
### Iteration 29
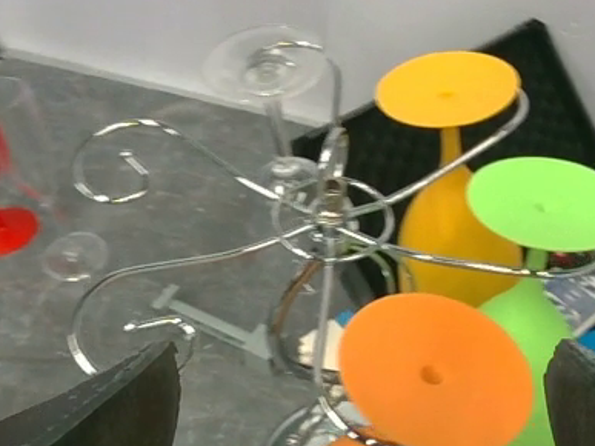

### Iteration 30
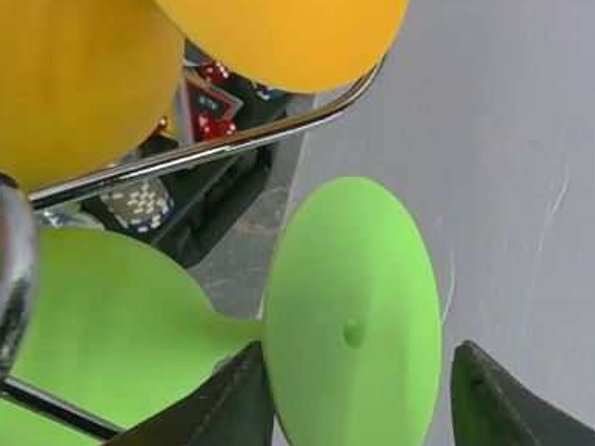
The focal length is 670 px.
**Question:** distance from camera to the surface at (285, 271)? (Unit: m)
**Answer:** 0.14 meters

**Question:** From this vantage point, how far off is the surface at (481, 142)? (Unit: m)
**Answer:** 0.57 meters

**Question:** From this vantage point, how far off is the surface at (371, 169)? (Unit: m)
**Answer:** 0.64 meters

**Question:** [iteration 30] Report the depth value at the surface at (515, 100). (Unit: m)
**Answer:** 0.56 meters

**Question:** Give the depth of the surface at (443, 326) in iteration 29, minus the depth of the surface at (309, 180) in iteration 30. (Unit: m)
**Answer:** -0.42 meters

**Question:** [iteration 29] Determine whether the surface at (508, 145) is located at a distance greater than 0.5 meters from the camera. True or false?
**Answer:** true

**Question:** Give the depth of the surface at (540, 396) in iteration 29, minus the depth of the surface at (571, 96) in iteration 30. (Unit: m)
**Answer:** -0.22 meters

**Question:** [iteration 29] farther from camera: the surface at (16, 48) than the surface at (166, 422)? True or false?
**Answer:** true

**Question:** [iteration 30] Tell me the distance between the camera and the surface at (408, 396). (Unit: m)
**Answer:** 0.16 meters

